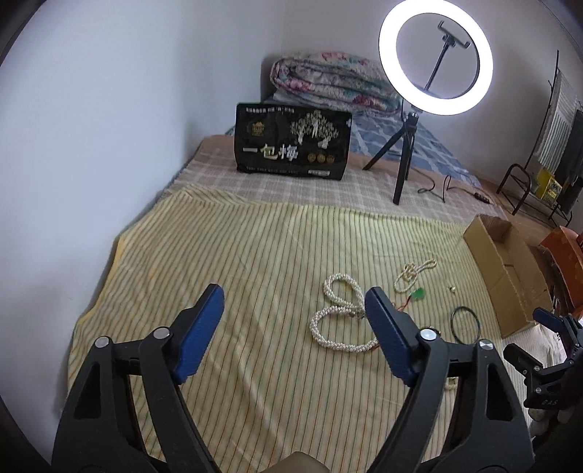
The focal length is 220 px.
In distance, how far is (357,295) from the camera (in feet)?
0.898

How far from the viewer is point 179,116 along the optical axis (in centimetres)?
39.0

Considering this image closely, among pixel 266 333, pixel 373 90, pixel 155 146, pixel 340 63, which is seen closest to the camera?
pixel 266 333

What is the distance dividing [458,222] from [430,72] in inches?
57.61

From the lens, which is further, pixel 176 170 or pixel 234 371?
pixel 176 170

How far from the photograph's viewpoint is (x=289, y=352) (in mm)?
221

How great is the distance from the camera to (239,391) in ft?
0.598

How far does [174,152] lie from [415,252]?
0.512m

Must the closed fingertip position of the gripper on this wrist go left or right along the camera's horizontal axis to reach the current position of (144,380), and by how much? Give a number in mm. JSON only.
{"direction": "left", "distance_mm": 43}

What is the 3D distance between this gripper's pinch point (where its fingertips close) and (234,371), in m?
0.146

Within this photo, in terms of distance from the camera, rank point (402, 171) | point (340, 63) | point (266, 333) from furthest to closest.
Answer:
1. point (340, 63)
2. point (402, 171)
3. point (266, 333)

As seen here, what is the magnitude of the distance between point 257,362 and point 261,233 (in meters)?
0.191

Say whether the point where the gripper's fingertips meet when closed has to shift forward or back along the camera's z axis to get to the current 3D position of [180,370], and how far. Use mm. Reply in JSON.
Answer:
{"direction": "back", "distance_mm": 76}

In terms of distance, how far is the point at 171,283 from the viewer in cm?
25.7

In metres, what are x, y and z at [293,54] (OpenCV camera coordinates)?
(0.006, -0.859, 0.852)

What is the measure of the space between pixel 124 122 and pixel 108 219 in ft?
0.487

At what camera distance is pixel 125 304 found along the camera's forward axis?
220mm

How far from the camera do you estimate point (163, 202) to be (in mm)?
342

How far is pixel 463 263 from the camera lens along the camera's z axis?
33.3 centimetres

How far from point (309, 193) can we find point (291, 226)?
0.106 m

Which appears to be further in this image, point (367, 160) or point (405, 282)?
point (367, 160)

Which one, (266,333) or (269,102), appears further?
(269,102)

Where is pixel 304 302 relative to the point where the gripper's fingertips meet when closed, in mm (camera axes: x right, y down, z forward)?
(15, 55, 138)

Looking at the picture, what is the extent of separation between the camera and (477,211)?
1.570 feet

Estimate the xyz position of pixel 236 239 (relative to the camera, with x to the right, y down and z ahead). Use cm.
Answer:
(-8.2, 1.4, 32.3)

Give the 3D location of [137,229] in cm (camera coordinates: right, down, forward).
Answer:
(-24.7, 0.0, 29.8)

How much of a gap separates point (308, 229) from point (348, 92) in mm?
975
